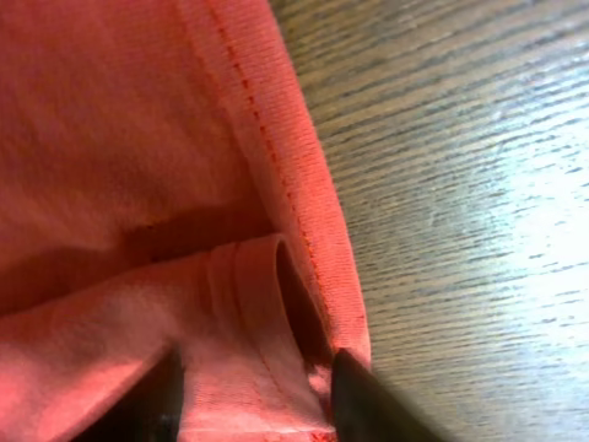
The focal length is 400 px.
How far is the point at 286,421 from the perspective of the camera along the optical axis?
0.312 ft

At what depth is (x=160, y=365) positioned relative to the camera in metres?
0.077

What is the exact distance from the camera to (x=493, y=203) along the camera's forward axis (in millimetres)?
83

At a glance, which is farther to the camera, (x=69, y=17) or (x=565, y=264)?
(x=565, y=264)

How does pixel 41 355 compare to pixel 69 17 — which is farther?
pixel 41 355

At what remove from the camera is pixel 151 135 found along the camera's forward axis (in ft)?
0.248

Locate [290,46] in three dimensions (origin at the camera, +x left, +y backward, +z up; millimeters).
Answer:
(1, -69, 30)

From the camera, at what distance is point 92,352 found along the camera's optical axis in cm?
8.9

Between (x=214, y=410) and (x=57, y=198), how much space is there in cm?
6.3

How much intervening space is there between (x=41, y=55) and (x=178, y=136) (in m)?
0.029

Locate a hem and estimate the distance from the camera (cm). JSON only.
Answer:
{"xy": [307, 174], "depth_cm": 7.9}

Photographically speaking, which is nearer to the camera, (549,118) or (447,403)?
(549,118)

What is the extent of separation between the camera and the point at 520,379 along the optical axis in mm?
110

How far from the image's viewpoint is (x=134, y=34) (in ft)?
0.218

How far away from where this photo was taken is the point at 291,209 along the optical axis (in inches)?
3.23

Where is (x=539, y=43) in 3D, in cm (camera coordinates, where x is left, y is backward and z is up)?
(-3.9, -6.7, 2.9)

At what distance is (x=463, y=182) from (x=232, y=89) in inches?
1.89
